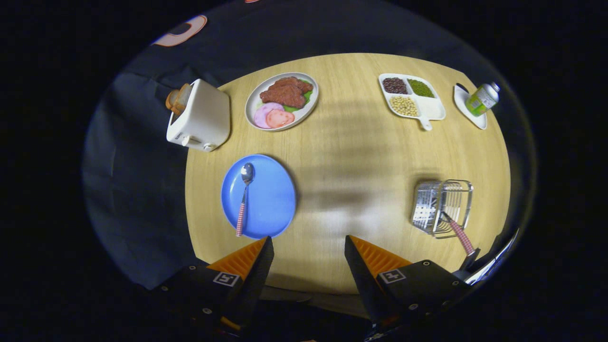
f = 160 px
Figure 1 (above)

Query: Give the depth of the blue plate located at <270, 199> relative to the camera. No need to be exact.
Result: The blue plate located at <270, 199> is at a depth of 336 mm.
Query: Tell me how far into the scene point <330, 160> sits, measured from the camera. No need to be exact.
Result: Along the camera's viewing axis, point <330, 160> is 312 mm out.
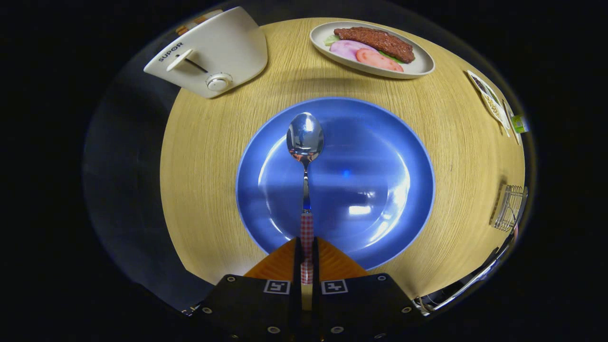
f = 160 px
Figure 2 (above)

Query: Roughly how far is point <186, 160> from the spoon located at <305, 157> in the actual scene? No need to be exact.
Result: Measured in 3D, the distance from point <186, 160> to the spoon located at <305, 157> is 212 mm.
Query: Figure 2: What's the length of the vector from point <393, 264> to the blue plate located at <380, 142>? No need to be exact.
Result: Point <393, 264> and the blue plate located at <380, 142> sit about 188 mm from each other.
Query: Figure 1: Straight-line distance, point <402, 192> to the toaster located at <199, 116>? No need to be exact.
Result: The direct distance between point <402, 192> and the toaster located at <199, 116> works out to 485 mm.
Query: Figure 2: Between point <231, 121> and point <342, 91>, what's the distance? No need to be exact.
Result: Straight-line distance, point <231, 121> to point <342, 91>: 156 mm.
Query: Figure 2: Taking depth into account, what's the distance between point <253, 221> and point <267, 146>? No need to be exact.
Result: Measured in 3D, the distance from point <253, 221> to point <267, 146> is 96 mm.
